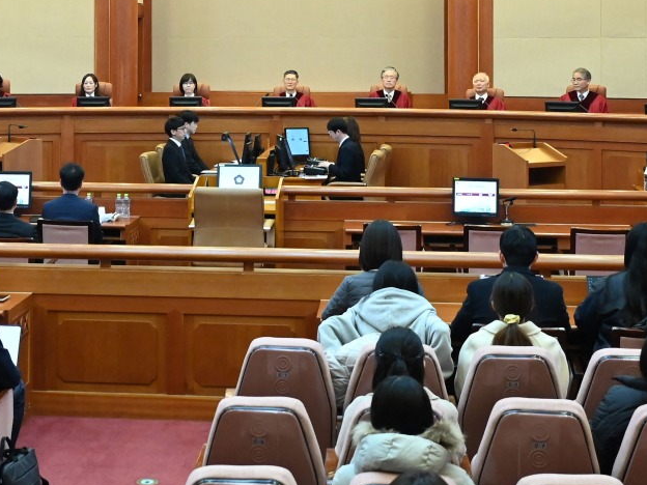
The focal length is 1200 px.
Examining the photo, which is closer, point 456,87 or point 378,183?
point 378,183

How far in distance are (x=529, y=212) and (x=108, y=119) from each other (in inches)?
198

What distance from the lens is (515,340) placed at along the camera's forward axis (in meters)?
4.27

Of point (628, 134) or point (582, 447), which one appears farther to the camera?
point (628, 134)

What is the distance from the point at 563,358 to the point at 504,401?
918 mm

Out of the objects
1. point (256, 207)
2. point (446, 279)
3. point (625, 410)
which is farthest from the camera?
point (256, 207)

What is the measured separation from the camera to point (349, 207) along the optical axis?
859cm

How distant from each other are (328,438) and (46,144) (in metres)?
8.25

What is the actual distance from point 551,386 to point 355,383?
0.65 m

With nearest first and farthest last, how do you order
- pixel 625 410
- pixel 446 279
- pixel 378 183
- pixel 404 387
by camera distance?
1. pixel 404 387
2. pixel 625 410
3. pixel 446 279
4. pixel 378 183

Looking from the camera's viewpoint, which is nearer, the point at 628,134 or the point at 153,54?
the point at 628,134

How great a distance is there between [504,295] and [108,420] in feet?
7.66

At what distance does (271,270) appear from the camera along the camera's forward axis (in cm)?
580

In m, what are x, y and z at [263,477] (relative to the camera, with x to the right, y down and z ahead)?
(-0.14, 0.53, 2.75)

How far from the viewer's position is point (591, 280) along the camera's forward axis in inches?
210

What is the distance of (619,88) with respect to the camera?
13.9 meters

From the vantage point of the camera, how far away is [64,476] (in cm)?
498

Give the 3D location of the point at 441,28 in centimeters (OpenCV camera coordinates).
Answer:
(150, -274, 1532)

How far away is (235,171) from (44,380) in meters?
3.54

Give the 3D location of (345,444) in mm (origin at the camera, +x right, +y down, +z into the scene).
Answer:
(63, 572, 3450)

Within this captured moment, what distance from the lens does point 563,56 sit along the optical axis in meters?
14.0

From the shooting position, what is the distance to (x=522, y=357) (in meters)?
4.00

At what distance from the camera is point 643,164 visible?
36.8ft
